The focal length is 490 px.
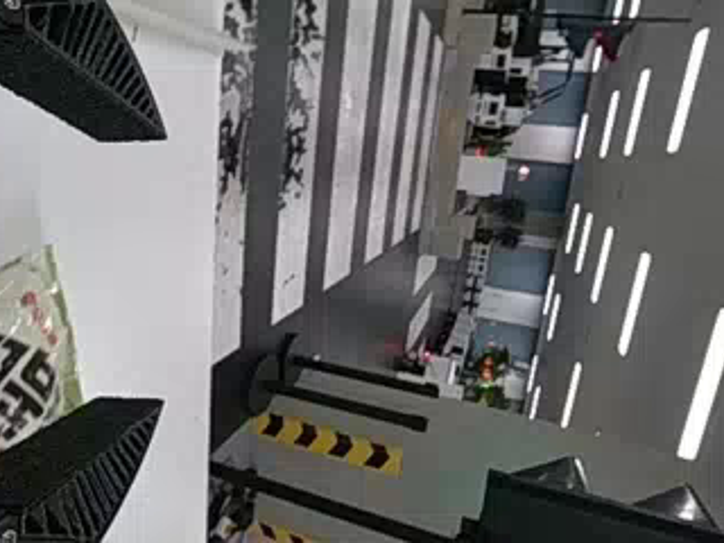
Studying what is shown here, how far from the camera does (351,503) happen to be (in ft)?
7.912

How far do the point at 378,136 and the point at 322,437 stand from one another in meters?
2.406

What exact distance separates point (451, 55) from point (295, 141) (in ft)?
14.884

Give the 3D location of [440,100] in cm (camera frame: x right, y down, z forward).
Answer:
(97.3, -215.2, 619.8)

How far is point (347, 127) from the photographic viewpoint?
318.0cm

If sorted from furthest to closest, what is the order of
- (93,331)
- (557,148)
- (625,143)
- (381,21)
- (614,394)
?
(557,148) > (625,143) > (614,394) > (381,21) > (93,331)

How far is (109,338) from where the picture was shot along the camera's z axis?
465 millimetres

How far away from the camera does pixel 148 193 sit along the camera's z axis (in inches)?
18.89

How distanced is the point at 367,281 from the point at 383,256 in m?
0.489

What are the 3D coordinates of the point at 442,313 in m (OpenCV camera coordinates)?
(1.832, 0.962, 11.418)

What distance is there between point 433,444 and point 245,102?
6.163 ft

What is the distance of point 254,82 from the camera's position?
2023mm

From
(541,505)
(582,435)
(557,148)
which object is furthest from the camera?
(557,148)

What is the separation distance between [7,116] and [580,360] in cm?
897.7

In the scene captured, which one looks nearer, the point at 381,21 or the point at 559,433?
the point at 559,433

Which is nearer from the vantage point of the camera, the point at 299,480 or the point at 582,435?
the point at 299,480

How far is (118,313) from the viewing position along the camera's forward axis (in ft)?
1.541

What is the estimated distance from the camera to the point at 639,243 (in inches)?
246.41

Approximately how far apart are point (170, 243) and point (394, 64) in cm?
388.3

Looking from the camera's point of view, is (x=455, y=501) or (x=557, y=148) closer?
(x=455, y=501)

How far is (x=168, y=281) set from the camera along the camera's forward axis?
0.534m

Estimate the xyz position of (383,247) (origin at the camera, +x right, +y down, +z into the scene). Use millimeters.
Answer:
(199, -229, 4723)

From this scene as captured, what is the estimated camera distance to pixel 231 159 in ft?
6.433
